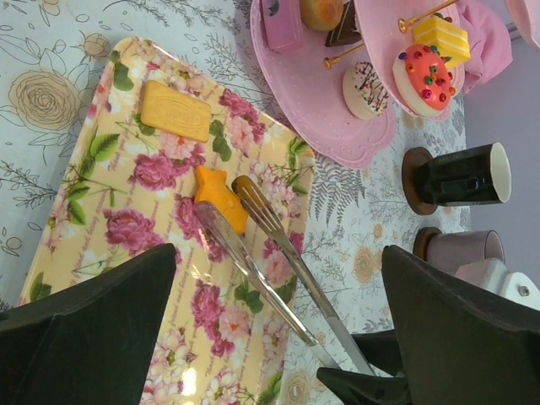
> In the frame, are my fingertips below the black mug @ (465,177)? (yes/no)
Yes
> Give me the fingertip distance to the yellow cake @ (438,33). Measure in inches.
12.5 inches
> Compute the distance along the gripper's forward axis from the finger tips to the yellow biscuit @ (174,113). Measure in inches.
6.0 inches
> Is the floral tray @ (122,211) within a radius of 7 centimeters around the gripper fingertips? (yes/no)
No
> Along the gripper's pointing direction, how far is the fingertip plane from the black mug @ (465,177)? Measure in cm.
25.8 centimeters
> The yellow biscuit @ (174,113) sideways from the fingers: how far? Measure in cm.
8.3 centimeters to the left
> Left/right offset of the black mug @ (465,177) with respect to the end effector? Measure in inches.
9.6 inches to the right
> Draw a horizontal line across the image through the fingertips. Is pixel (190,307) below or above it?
Below
